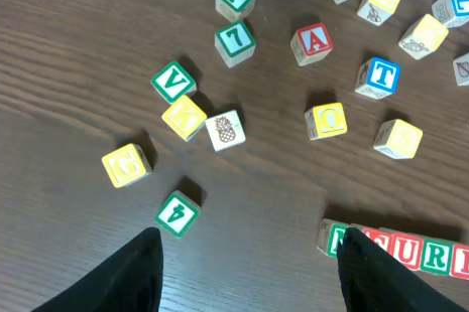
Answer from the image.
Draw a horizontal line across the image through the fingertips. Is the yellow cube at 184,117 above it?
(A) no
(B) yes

B

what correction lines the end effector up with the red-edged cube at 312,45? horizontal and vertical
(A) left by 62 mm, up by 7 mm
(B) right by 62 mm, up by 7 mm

B

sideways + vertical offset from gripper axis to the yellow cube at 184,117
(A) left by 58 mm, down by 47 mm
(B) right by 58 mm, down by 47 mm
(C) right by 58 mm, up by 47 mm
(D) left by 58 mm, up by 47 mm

A

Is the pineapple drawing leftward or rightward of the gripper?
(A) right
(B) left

B

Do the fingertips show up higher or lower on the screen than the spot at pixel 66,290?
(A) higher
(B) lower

A

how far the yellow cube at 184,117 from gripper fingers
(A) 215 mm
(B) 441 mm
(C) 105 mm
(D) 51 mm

A

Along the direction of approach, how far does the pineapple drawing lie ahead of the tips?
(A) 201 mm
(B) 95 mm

A

